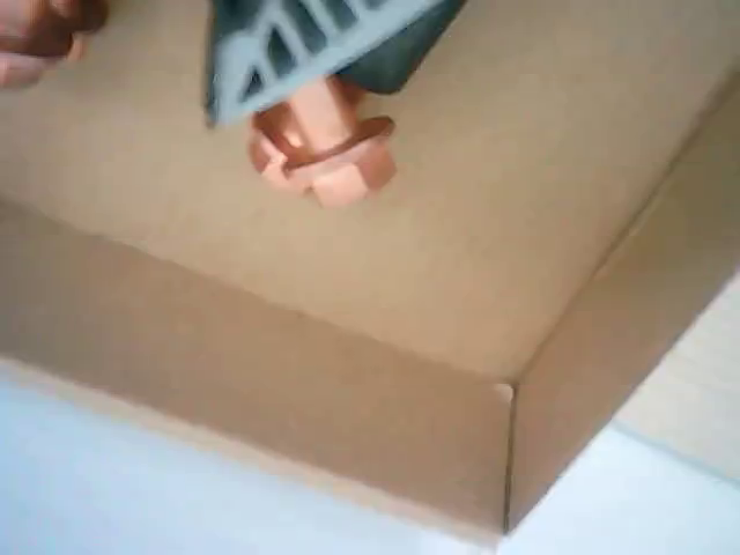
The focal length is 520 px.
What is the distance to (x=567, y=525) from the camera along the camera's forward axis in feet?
0.68

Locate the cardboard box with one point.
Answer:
(276, 370)
